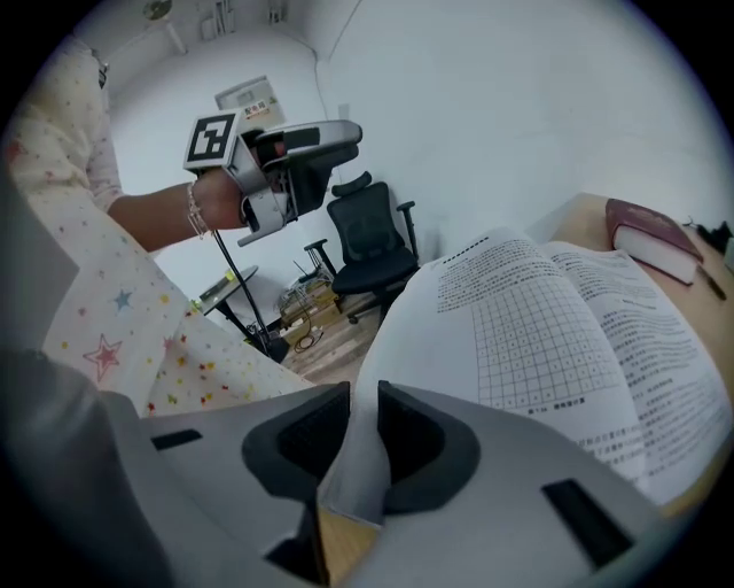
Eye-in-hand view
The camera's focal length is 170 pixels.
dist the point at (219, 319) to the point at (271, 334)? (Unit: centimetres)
approx 58.3 cm
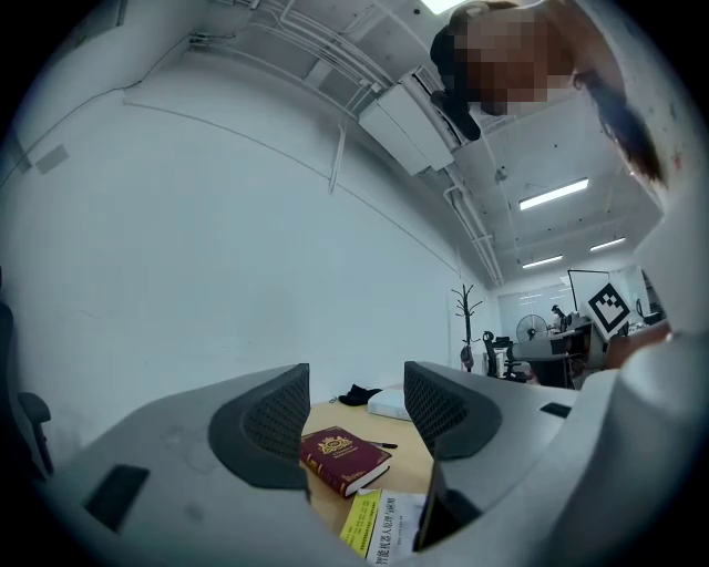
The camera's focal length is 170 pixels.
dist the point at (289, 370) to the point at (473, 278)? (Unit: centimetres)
approx 415.5 cm
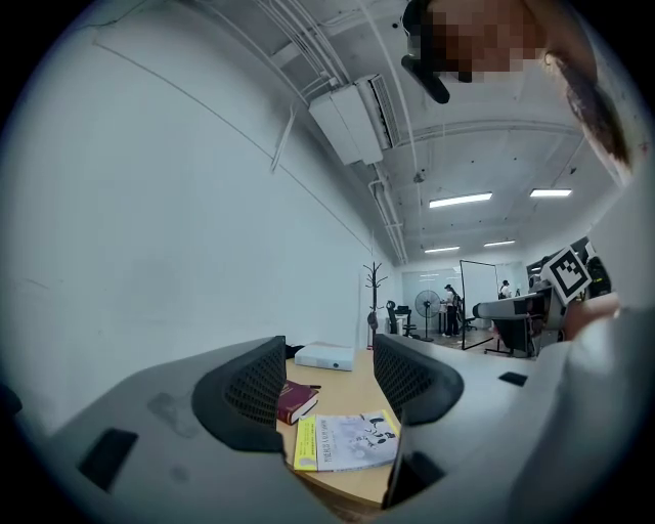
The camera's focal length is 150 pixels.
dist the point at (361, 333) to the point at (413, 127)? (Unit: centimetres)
approx 308.2 cm
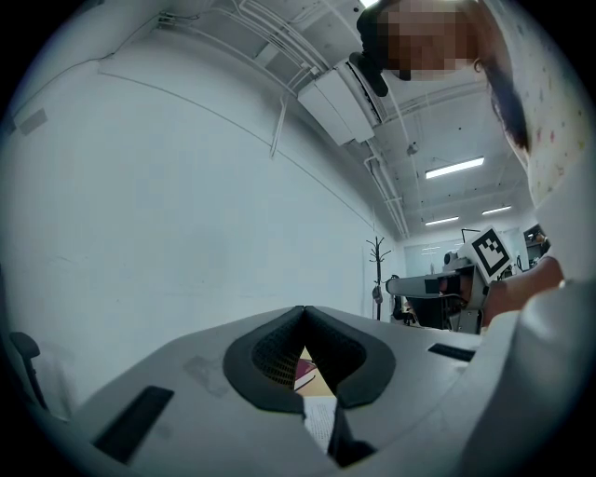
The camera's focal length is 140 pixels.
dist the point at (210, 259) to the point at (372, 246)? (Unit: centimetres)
approx 259.9 cm
